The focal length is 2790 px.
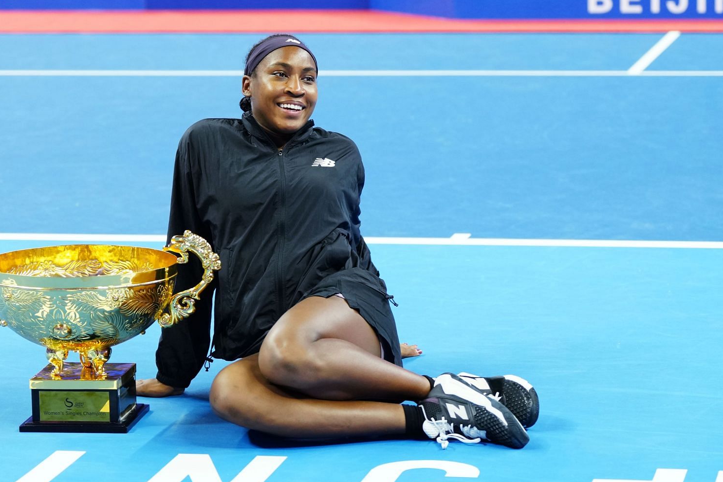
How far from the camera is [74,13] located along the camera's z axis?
32.3 metres

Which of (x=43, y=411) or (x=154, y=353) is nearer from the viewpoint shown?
(x=43, y=411)

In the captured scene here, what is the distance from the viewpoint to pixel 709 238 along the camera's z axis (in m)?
12.9

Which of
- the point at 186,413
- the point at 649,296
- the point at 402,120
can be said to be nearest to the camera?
the point at 186,413

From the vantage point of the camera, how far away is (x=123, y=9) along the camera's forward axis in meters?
33.0

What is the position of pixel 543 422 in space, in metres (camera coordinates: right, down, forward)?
(0.54, 0.54, 8.23)

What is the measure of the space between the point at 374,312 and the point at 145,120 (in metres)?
10.7

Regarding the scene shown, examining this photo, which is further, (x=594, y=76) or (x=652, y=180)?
(x=594, y=76)

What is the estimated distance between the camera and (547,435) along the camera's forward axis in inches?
315

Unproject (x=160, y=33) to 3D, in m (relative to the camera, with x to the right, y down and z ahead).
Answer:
(-2.02, -2.08, 27.99)

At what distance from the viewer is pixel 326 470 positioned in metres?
7.52

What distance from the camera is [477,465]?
7.56m

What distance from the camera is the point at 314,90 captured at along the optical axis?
8.57 m

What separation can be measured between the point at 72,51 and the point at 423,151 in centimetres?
884

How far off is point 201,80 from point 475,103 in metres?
2.98

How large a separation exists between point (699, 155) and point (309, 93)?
8235 mm

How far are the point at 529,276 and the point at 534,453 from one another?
3868 mm

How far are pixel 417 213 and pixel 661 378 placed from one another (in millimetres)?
5289

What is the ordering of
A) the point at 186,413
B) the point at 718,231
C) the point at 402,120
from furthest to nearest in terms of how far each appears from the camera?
1. the point at 402,120
2. the point at 718,231
3. the point at 186,413

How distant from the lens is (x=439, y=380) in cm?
816

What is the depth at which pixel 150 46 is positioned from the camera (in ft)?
85.6

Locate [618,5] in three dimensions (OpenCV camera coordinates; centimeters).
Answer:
(259, -237, 2814)

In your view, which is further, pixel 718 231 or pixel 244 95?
pixel 718 231
